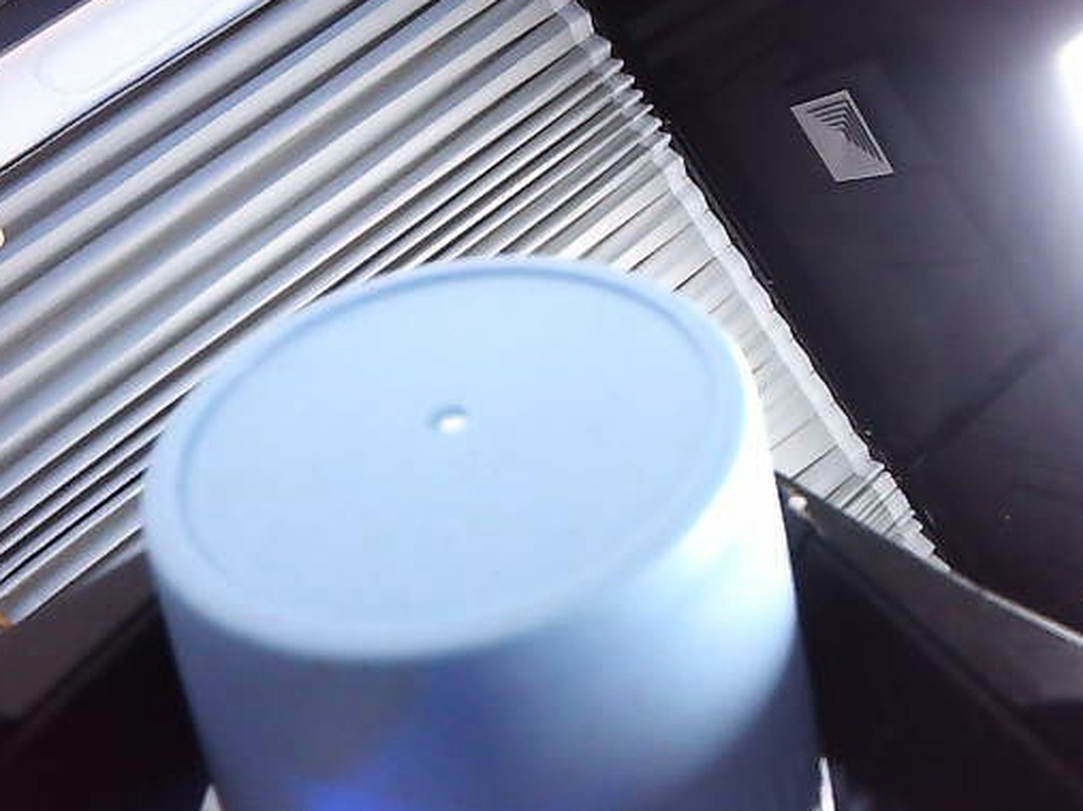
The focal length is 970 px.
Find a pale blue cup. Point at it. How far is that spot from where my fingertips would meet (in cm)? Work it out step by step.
Where the fingertips would meet: pixel (515, 510), depth ≈ 13.3 cm
Pale blue cup: pixel (458, 487), depth ≈ 8.9 cm
Forward = object depth - fingertip depth = 8.9 - 13.3 = -4.4 cm
Right of the fingertips ≈ -0.5 cm
Down from the fingertips ≈ -1.1 cm
Straight-line distance = √(forward² + right² + down²) = √((-4.4)² + (-0.5)² + (-1.1)²) = 4.6 cm
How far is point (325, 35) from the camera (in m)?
2.17
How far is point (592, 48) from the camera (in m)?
2.52
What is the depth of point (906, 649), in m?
0.09
